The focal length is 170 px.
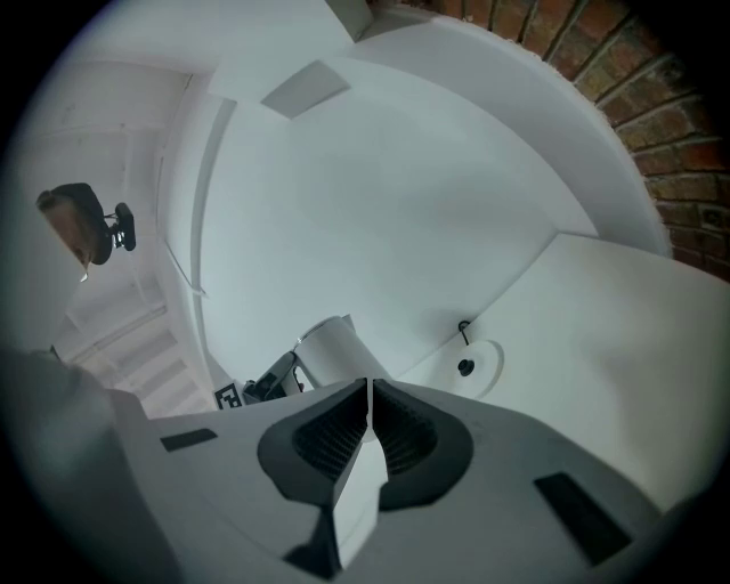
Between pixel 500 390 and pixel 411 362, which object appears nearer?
pixel 500 390

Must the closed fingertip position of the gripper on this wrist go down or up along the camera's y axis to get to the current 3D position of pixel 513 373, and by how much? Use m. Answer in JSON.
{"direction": "down", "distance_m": 0.078}

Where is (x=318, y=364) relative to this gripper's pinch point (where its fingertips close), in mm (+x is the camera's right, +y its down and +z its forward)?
(-89, 76, 196)

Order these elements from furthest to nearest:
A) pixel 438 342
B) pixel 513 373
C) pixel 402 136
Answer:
pixel 438 342 > pixel 402 136 > pixel 513 373

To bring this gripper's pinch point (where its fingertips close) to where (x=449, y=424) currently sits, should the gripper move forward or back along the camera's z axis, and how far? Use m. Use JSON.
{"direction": "back", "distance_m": 0.053}

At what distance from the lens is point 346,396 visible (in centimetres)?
8.3

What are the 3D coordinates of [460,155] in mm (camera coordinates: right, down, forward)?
(209, -325, 310)

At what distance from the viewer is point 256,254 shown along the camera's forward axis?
2.063 ft

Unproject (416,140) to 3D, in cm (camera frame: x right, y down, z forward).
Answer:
(11.3, -37.4, 32.9)

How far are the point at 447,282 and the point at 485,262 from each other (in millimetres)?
108

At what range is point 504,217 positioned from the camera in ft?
1.074

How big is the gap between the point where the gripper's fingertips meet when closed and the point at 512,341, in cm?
32.5

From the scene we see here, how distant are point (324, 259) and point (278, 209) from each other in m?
0.252

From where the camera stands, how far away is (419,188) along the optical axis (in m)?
0.374

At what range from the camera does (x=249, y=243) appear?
62.2 cm

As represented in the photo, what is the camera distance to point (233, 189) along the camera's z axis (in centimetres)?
55.9

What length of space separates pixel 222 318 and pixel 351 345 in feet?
3.725

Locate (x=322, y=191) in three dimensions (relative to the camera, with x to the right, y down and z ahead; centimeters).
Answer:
(-14.1, -30.6, 45.3)

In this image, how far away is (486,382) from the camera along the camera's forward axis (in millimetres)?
252

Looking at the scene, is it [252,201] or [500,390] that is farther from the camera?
[252,201]

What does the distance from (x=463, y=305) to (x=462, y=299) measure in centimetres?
1.7

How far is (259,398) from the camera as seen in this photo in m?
0.258

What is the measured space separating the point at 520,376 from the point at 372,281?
414 mm

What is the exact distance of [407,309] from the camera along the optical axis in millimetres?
499

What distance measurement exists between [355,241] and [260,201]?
419mm

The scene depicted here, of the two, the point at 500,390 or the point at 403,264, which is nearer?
the point at 500,390

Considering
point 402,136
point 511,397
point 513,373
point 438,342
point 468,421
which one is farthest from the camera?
point 438,342
